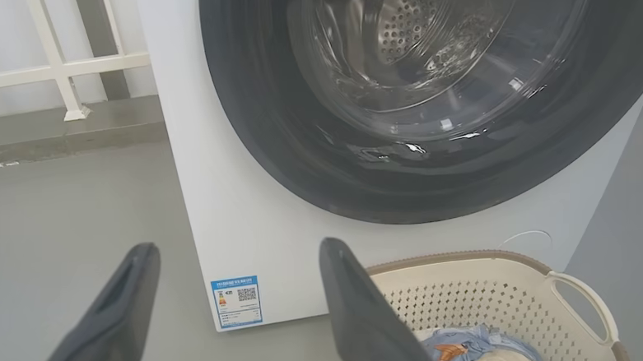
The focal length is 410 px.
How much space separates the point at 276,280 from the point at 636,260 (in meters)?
0.625

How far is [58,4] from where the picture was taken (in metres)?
0.949

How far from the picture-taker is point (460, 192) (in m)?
0.512

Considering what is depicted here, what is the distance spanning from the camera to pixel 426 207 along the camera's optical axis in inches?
20.20

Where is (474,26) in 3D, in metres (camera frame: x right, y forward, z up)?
(0.173, 0.505, 0.177)

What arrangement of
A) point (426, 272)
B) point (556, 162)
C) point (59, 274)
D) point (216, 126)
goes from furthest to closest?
point (59, 274)
point (426, 272)
point (556, 162)
point (216, 126)

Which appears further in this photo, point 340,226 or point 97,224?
point 97,224

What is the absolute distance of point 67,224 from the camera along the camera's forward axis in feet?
2.698

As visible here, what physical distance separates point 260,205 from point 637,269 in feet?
2.161

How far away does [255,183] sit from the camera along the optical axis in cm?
46.9

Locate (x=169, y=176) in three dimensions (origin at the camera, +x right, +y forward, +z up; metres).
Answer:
(-0.377, 0.972, 0.008)

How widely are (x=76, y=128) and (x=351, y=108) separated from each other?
3.052 feet

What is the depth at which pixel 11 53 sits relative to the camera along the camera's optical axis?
971 mm

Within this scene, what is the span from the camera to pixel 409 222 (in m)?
0.520

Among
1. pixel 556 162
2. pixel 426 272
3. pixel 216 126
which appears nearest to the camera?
pixel 216 126

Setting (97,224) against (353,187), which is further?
(97,224)

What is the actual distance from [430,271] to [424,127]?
20.5 cm

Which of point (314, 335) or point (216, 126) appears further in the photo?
point (314, 335)

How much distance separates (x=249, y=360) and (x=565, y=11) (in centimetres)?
57.4

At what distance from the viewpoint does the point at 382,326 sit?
0.284ft

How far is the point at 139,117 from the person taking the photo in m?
1.079

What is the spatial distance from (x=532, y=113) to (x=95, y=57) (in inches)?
39.78

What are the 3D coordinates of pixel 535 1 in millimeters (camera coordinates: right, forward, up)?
(227, 480, 193)
